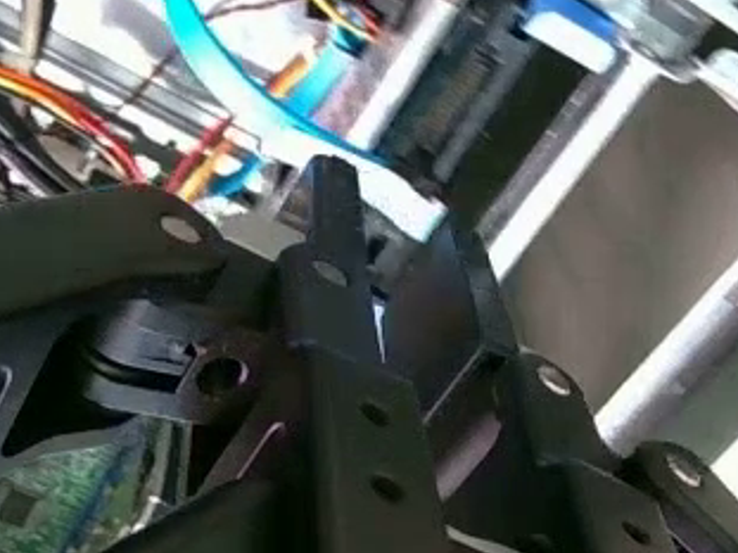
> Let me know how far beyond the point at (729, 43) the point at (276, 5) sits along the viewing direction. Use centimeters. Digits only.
14.7
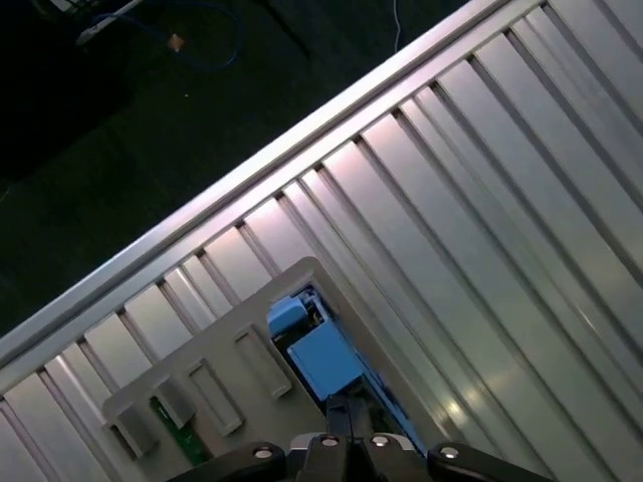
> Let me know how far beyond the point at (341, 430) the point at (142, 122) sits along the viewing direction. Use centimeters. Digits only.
100.5
